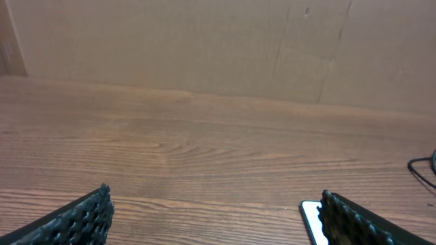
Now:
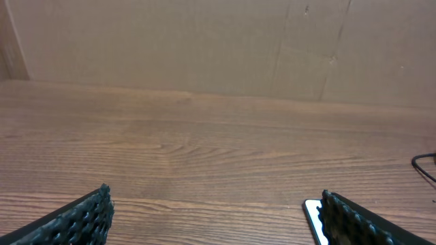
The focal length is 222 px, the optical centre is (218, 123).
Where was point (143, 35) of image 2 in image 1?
[143, 34]
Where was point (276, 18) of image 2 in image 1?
[276, 20]
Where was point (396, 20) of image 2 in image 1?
[395, 24]
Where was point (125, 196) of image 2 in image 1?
[123, 194]
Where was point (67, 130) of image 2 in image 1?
[64, 127]
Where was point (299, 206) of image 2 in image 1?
[296, 207]
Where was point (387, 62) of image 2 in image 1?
[386, 65]
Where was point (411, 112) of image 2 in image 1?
[408, 116]
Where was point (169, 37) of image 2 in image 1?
[170, 35]
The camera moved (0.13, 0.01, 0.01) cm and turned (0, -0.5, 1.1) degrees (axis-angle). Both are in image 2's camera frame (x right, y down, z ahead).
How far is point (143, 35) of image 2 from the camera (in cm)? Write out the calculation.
Match in image 1: (143, 34)
Lens distortion: small
Corrected for the turn = (143, 34) rotated by (0, 0.5, -1.1) degrees = (143, 36)
Shift in y = 36 - 35 = 1 px, too small to triangulate
Depth by eye ≈ 54.6 cm
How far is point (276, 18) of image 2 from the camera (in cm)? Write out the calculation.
Match in image 1: (276, 20)
Lens distortion: small
Corrected for the turn = (276, 20) rotated by (0, 0.5, -1.1) degrees = (276, 19)
Shift in y = 19 - 18 = 1 px, too small to triangulate
Depth by eye ≈ 53.0 cm
